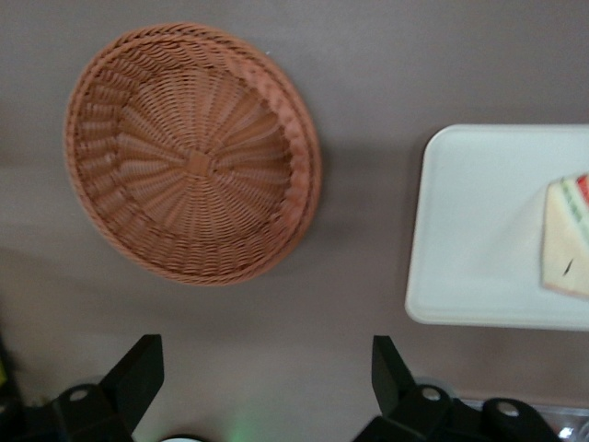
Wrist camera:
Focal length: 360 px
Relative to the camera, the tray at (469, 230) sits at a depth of 450 mm.
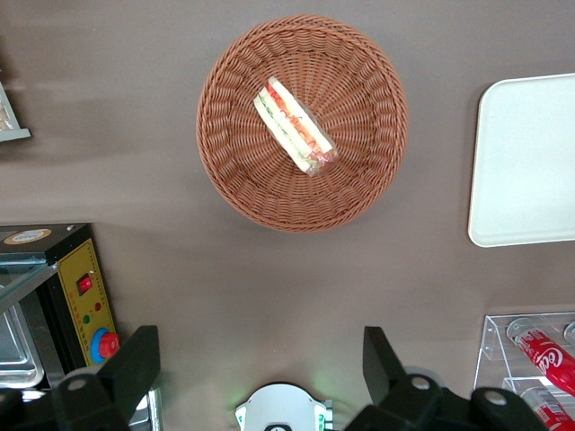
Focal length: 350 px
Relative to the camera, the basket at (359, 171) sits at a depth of 539 mm.
